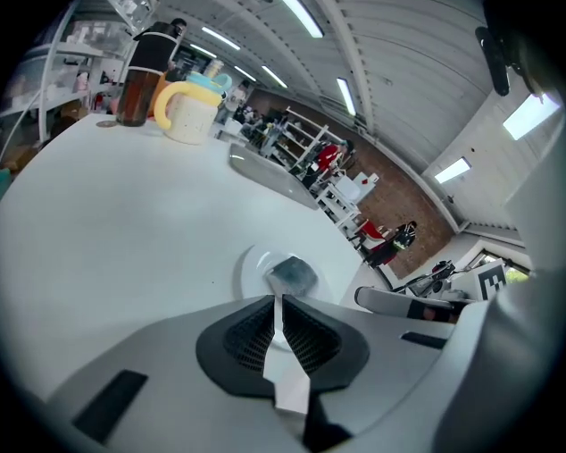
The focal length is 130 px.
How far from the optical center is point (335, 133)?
3.723m

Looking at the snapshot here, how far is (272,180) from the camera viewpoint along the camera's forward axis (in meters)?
0.422

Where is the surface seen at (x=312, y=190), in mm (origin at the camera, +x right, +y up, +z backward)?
(873, 1045, -3848)

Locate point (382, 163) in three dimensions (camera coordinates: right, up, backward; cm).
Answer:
(285.6, 180.5, -320.7)

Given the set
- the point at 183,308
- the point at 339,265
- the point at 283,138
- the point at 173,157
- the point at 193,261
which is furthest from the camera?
the point at 283,138

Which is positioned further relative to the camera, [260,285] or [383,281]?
[383,281]

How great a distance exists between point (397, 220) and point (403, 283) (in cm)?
184.2

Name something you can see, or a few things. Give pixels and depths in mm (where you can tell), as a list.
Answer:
- dark bottle (142, 72)
- plate (250, 264): 150 mm
- yellow handle (163, 99)

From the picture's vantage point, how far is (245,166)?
0.362m

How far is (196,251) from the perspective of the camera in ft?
0.424

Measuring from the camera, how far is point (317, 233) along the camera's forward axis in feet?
1.181

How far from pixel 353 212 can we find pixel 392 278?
9.991ft

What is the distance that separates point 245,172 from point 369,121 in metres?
4.190

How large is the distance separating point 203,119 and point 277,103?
6577 millimetres

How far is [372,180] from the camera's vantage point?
300.7 cm

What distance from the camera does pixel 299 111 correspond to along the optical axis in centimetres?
419.9

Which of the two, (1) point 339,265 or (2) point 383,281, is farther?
(2) point 383,281

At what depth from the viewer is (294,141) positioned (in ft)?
13.703
